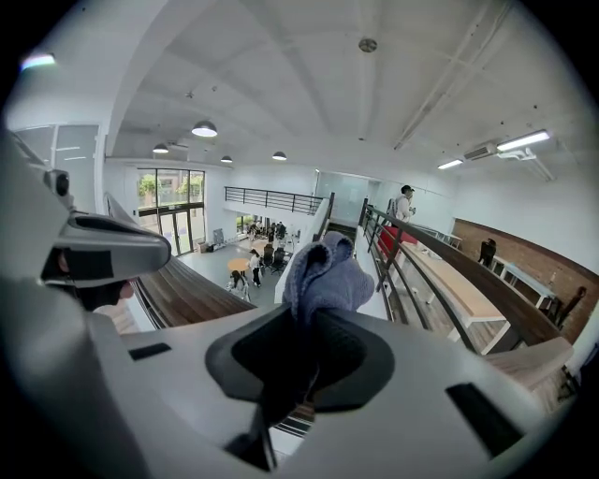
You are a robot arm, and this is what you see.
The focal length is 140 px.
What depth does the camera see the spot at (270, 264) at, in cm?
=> 657.1 cm
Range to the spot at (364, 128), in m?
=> 3.782 m
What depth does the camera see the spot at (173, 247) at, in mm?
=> 5680 mm
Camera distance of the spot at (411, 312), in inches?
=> 56.3 in
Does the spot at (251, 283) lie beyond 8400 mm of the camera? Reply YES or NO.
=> NO
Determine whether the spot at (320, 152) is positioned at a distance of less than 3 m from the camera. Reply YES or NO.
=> NO
